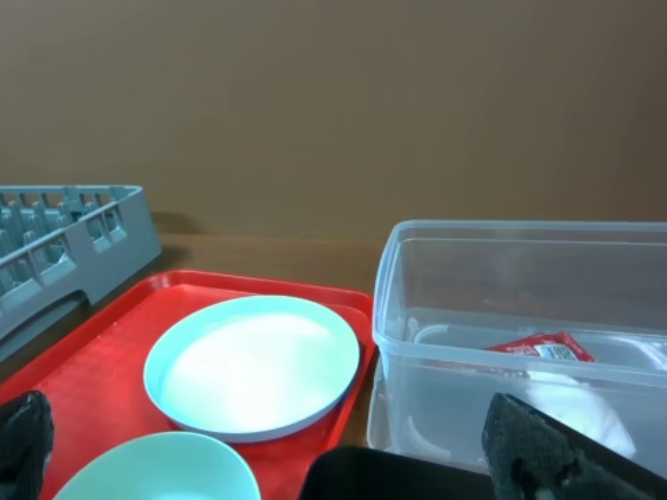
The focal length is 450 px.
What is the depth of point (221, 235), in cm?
70.0
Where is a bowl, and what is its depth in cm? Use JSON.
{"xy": [168, 465], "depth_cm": 27.7}
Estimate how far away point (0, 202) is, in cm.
69.0
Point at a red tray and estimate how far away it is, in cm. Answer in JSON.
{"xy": [85, 372], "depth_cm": 42.1}
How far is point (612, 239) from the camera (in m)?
0.343
